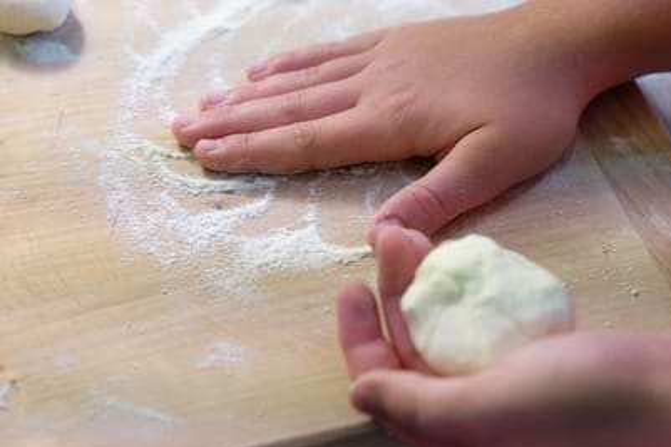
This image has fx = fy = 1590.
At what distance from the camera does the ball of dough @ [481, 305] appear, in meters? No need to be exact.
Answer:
Its depth is about 0.60 m.
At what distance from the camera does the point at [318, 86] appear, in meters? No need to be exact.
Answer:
Its depth is about 0.72 m.
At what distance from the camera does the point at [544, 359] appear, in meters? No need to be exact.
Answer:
Its depth is about 0.56 m.
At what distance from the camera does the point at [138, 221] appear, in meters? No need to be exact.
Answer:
Its depth is about 0.67 m.
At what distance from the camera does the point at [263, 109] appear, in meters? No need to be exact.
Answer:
Its depth is about 0.71 m.
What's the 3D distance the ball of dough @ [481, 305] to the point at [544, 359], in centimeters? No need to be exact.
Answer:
Around 5 cm, point to point.
